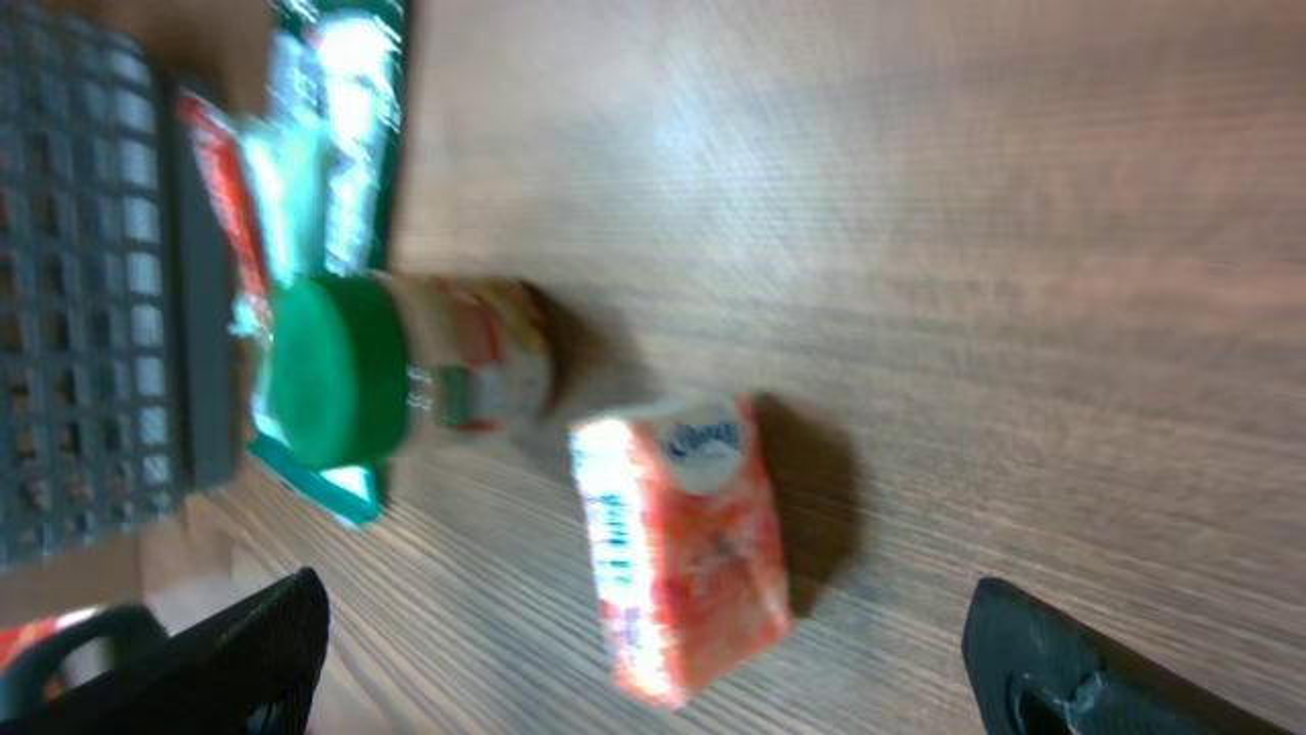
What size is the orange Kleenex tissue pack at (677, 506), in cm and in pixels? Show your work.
True size: about 7.2 cm
Opposite edges: (659, 402), (710, 682)
Apparent size = sqrt((710 - 659)^2 + (682 - 402)^2) = 285 px
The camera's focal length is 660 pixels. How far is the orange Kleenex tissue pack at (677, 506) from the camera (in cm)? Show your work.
Distance = focal length * true size / apparent size = 660 * 7.2 / 285 = 16.7 cm
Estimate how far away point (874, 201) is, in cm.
17.2
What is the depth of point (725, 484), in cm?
17.7
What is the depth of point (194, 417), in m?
0.486
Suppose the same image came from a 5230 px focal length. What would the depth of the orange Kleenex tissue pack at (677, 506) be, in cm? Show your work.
Distance = focal length * true size / apparent size = 5230 * 7.2 / 285 = 132.1 cm
